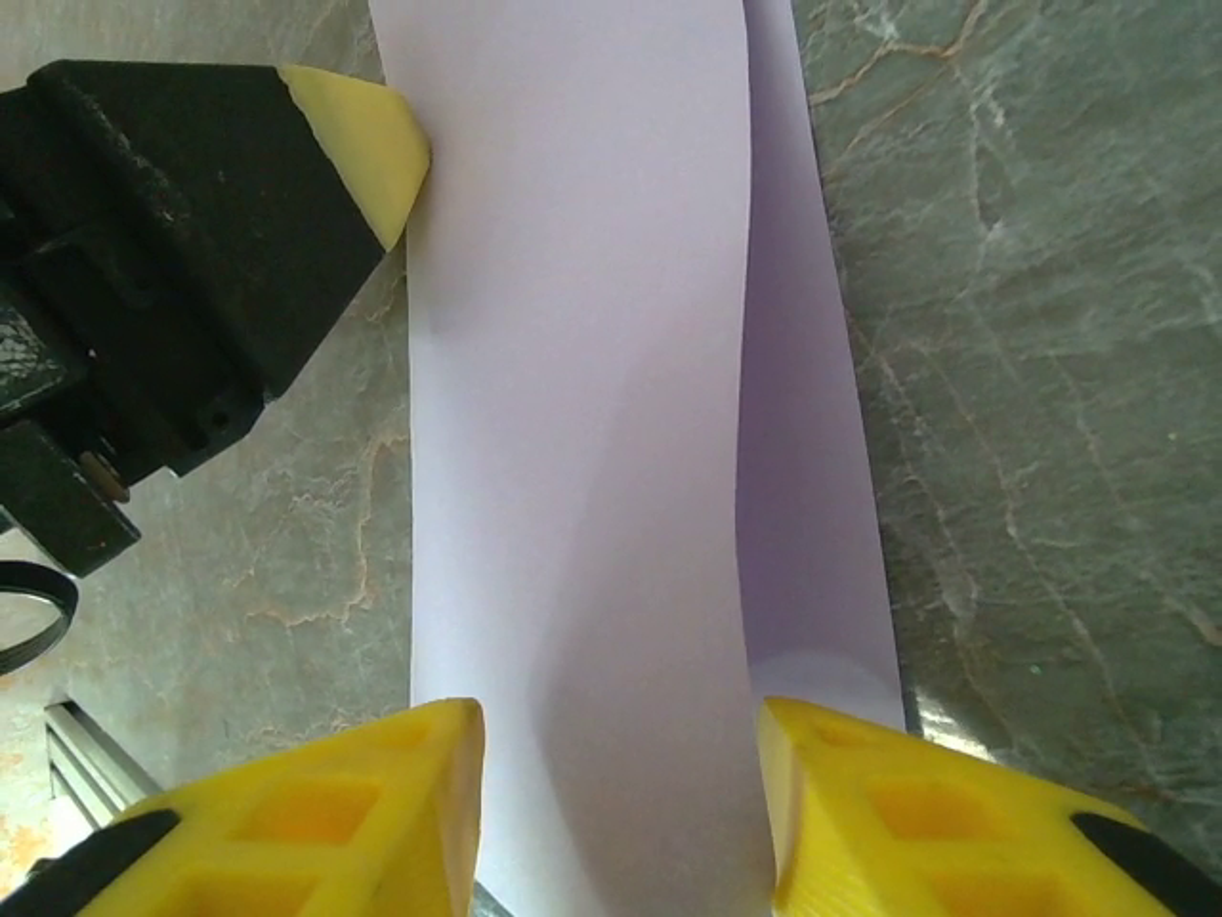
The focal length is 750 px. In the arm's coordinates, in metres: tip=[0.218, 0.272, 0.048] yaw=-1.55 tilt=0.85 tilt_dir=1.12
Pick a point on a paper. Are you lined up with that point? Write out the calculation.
Paper: at (573, 419)
Spot straight below the gripper: (771, 661)
Offset right in the picture ~ -0.044 m
Offset up in the picture ~ 0.036 m
Picture right, in the arm's axes = (cos(yaw), sin(yaw)) = (cos(-1.55), sin(-1.55)) = (0.021, -1.000)
Picture up, in the arm's axes = (-sin(yaw), cos(yaw)) = (1.000, 0.021)
Move = offset right * picture right + offset up * picture up = -0.044 * (0.021, -1.000) + 0.036 * (1.000, 0.021) = (0.035, 0.045) m
Target = tip + move = (0.218, 0.272) + (0.035, 0.045) = (0.253, 0.317) m
Distance to move = sqrt(0.035**2 + 0.045**2) = 0.057 m
Lined up (within 0.02 m)? 0.057 >= 0.02, so no
